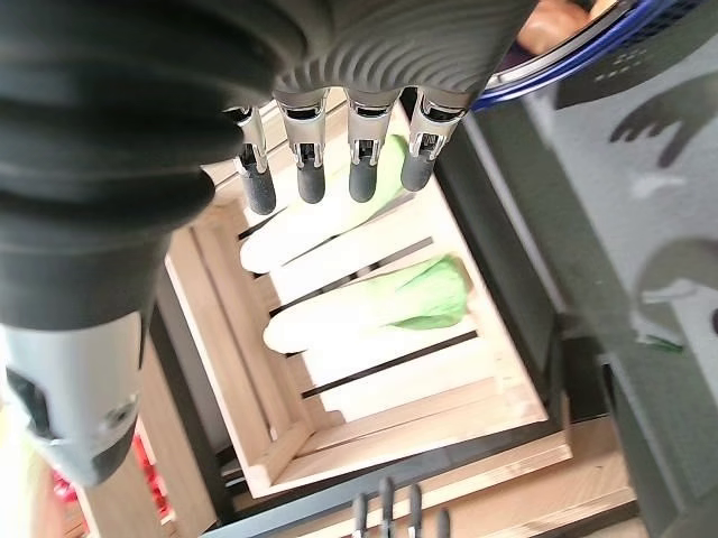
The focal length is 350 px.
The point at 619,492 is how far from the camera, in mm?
Approximately 368 mm
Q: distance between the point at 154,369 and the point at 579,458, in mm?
Approximately 541 mm
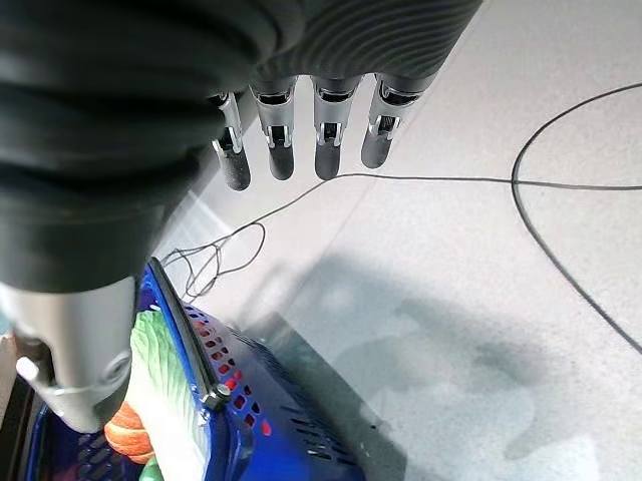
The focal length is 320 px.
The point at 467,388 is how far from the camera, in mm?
Approximately 491 mm
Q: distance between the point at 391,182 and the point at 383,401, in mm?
Approximately 481 mm
